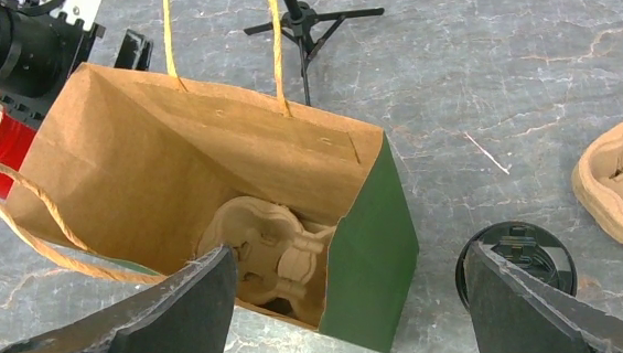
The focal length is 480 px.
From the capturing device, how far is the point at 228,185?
502mm

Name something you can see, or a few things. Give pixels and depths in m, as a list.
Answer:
- brown carrier [270,252]: 0.511 m

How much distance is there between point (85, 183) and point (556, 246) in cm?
34.2

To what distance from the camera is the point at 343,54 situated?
0.618 m

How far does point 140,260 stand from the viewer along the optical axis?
1.364ft

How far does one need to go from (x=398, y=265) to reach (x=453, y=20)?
0.354 m

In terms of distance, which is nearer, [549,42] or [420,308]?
[420,308]

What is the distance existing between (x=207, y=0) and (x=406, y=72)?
32.5cm

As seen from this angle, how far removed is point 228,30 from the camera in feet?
2.252

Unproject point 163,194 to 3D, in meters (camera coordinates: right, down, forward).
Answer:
(-0.127, 0.016, 0.426)

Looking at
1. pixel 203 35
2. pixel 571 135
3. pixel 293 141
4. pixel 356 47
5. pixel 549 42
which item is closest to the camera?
pixel 293 141

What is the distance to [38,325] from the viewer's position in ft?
1.880

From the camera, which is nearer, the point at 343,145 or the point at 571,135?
the point at 343,145

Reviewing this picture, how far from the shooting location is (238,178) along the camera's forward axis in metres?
0.455

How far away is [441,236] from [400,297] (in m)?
0.084

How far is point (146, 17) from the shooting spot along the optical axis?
0.741 meters

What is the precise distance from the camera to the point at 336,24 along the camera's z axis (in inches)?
23.87

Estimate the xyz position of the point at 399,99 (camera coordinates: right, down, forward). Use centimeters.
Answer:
(10.6, -9.1, 56.9)
